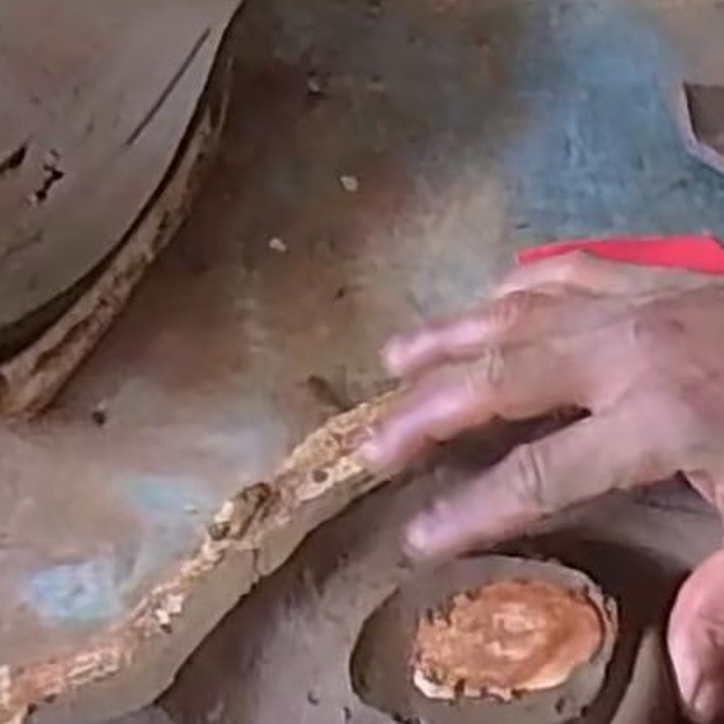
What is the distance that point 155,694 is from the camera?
36.0 centimetres

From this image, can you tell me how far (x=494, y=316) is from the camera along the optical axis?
37.6 centimetres

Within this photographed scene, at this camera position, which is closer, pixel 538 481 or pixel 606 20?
pixel 538 481

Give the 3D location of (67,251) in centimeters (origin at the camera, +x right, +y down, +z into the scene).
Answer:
(-11.8, -4.6, 46.3)

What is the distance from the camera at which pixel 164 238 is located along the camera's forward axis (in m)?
0.52

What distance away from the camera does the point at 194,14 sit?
1.714 feet

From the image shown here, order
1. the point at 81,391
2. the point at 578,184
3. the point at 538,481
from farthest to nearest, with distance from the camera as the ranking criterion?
1. the point at 578,184
2. the point at 81,391
3. the point at 538,481

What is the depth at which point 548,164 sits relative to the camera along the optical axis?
568 millimetres

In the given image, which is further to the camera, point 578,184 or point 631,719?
point 578,184

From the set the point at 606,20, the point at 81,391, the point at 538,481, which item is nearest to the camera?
the point at 538,481

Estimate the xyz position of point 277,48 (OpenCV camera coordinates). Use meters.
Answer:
(-0.047, -0.176, 0.623)

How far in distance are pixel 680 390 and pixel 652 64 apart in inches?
13.57

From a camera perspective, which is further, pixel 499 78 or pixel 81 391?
pixel 499 78

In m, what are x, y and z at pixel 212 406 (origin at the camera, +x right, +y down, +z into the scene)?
(-0.062, 0.018, 0.486)

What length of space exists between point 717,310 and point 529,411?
6.7 cm

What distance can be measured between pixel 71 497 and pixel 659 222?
300mm

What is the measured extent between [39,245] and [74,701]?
0.18 m

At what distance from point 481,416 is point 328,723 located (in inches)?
4.05

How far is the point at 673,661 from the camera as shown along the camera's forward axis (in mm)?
349

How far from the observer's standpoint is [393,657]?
357 mm

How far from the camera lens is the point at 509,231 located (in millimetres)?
539

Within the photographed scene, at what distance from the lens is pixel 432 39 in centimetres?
62.8

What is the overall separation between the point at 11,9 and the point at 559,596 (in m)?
0.38
